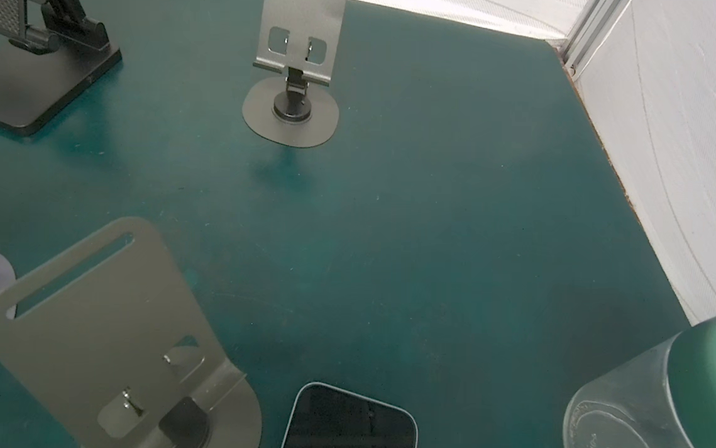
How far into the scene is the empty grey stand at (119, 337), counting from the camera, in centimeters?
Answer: 15 centimeters.
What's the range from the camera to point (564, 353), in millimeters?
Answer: 300 millimeters.
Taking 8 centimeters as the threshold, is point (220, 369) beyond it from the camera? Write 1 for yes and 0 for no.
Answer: 1
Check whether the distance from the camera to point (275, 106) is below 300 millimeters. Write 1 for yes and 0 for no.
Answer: 0
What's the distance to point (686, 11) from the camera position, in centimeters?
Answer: 47 centimeters.
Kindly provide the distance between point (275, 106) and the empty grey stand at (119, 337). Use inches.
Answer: 10 inches.
